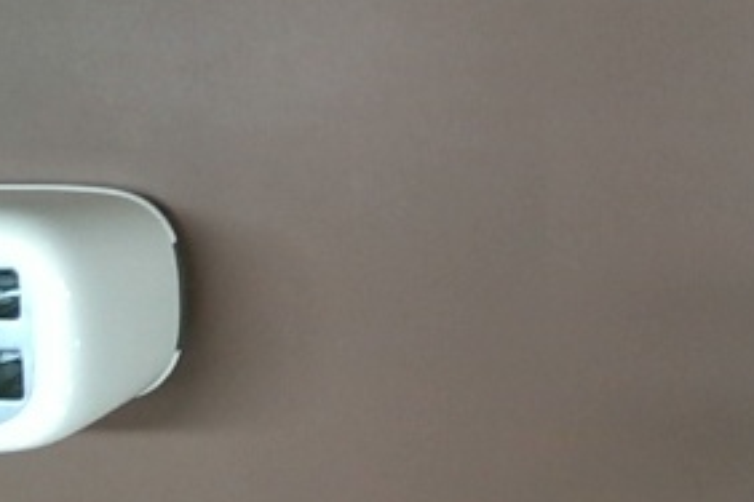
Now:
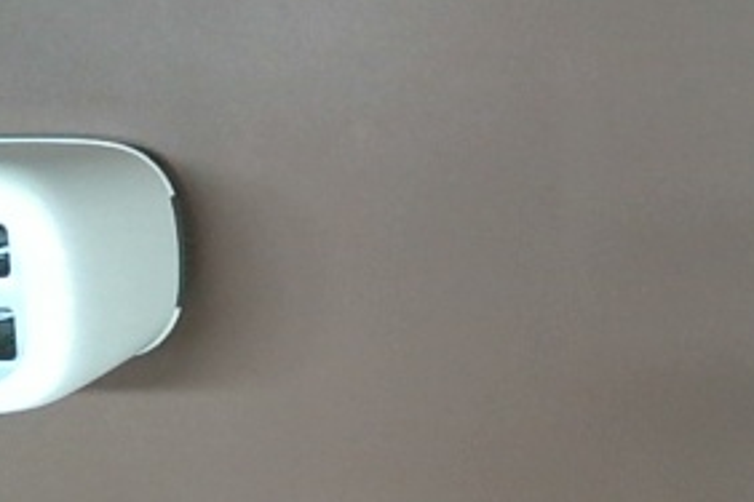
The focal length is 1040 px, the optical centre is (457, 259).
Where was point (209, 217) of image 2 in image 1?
[210, 263]
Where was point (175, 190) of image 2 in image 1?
[177, 237]
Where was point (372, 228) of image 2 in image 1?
[366, 275]
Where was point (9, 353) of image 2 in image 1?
[16, 393]
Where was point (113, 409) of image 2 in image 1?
[114, 448]
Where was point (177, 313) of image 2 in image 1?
[178, 356]
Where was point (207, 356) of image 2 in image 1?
[206, 397]
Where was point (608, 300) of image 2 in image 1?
[592, 346]
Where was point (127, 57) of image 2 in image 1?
[132, 109]
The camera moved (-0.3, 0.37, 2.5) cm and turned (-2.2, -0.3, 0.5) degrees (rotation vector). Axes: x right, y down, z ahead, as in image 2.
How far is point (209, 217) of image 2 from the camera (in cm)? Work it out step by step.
In image 1: (210, 263)
Lens distortion: small
Corrected for the turn = (210, 263) rotated by (2.2, 0.3, -0.5) degrees = (215, 225)
Shift in y = 225 - 217 = 8 px, too small to triangulate
Depth by eye ≈ 64.9 cm
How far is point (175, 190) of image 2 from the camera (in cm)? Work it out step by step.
In image 1: (177, 237)
Lens distortion: small
Corrected for the turn = (177, 237) rotated by (2.2, 0.3, -0.5) degrees = (182, 199)
Shift in y = 199 - 190 = 9 px, too small to triangulate
Depth by eye ≈ 64.8 cm
